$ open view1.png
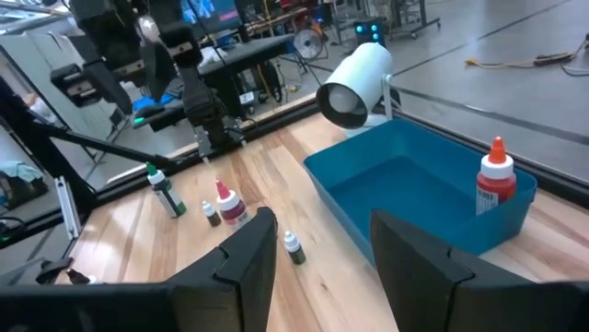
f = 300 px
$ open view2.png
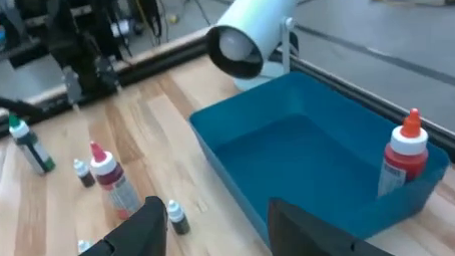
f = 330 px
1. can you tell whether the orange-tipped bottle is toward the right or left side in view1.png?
Right
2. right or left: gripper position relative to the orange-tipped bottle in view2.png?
Left
